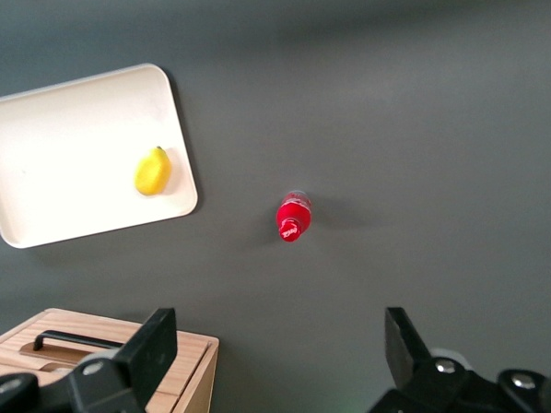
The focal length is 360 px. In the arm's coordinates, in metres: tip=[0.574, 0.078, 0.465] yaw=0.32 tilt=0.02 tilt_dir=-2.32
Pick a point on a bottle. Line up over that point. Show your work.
Bottle: at (293, 215)
Spot straight below the gripper: (300, 185)
Error right in the picture ≈ -0.006 m
Error up in the picture ≈ -0.022 m
Picture right, in the arm's axes = (cos(yaw), sin(yaw)) = (cos(0.32), sin(0.32)) = (0.949, 0.315)
Picture up, in the arm's axes = (-sin(yaw), cos(yaw)) = (-0.315, 0.949)
Move = error right × picture right + error up × picture up = -0.006 × (0.949, 0.315) + (-0.022) × (-0.315, 0.949) = (0.001, -0.023) m
Goal = tip + move = (0.574, 0.078) + (0.001, -0.023) = (0.575, 0.055) m
Distance to move = √(0.001² + (-0.023)²) = 0.023 m
Lined up to begin with (within 0.02 m)? 0.023 ≥ 0.02, so no
